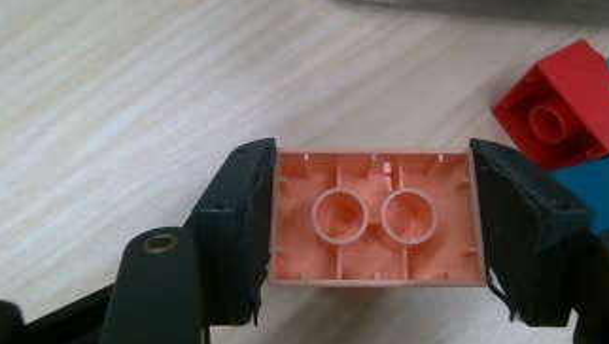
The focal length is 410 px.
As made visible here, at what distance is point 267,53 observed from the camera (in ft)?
0.48

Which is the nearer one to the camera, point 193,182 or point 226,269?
point 226,269

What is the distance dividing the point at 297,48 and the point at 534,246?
107 mm

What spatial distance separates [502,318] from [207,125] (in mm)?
111

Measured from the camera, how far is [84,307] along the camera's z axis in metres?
0.07

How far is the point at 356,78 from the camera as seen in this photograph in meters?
0.14

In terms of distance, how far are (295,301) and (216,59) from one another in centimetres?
8.7

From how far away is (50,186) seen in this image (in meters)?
0.13

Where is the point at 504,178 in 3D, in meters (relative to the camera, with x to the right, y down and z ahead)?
(0.041, 0.001, 0.082)

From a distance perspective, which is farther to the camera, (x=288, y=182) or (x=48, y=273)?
(x=48, y=273)

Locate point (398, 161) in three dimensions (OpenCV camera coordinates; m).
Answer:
(0.022, -0.002, 0.096)

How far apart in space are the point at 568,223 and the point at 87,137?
137mm

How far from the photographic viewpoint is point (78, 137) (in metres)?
0.14

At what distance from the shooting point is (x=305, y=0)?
15.5cm

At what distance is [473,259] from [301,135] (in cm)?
7.0

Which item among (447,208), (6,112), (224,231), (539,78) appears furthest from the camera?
(6,112)

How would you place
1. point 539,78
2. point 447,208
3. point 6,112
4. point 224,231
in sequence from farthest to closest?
point 6,112, point 539,78, point 447,208, point 224,231

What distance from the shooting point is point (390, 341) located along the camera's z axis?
0.390 ft

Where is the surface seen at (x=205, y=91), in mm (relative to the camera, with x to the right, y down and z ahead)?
(-34, -28, 143)

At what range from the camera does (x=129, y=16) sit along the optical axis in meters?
0.15

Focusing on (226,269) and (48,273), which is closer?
(226,269)

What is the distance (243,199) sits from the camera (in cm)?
7.8

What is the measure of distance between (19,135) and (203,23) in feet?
0.23
